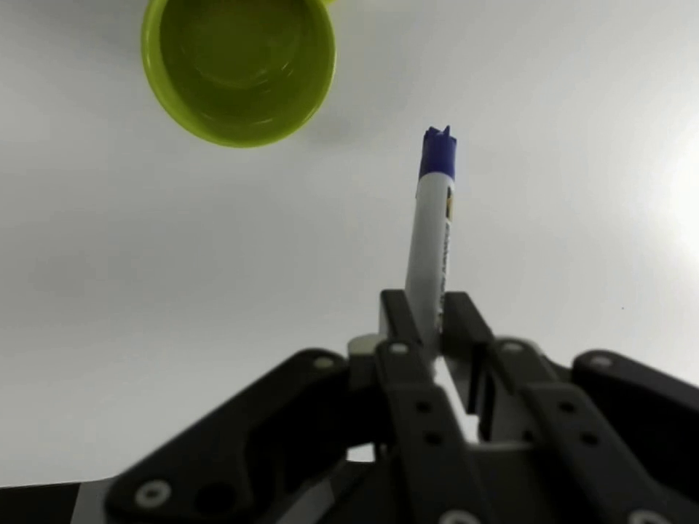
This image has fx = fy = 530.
(1) Which is the more distant of the mug located at (238, 121) and the spot at (79, 167)?
Solution: the spot at (79, 167)
(2) How far from the camera would you say the white marker located at (427, 233) is?
Solution: 185 millimetres
(3) Is the spot at (145, 489) at less than 60 millimetres from the camera? Reply YES or NO.
Solution: NO
(4) Checking: how far is the spot at (117, 345) from my camera right now?
Solution: 414 millimetres
(5) Quick one: the spot at (491, 183) or the spot at (501, 357), which is farther out from the camera?
Solution: the spot at (491, 183)
(6) How far from the camera would you say the spot at (30, 271) is?
Solution: 365 millimetres
(7) Can you estimate how far the mug located at (238, 121) is from the white marker located at (427, 233)?
Solution: 136 millimetres
(8) From the camera, how far is the spot at (537, 223)?
Solution: 425 millimetres
